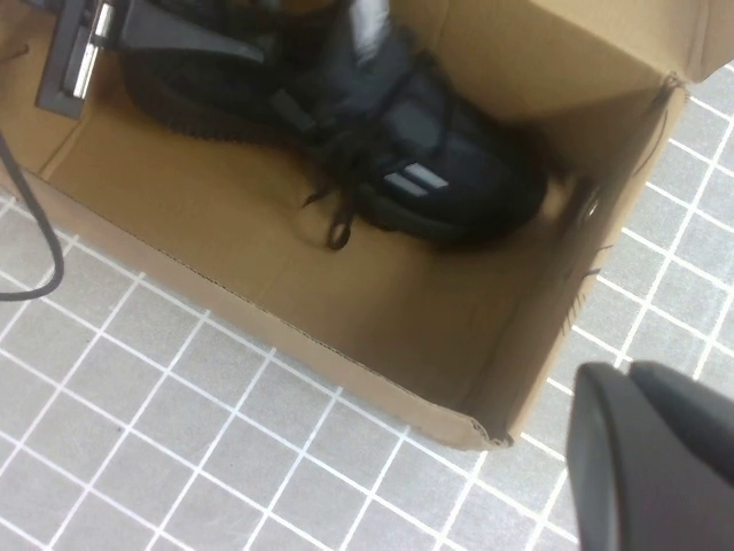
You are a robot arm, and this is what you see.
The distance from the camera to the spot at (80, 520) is 399mm.
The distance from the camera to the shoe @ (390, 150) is 407mm.
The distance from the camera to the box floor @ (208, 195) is 454mm.
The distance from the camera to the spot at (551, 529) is 417mm.
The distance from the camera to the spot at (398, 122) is 404mm.
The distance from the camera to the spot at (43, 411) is 413mm.
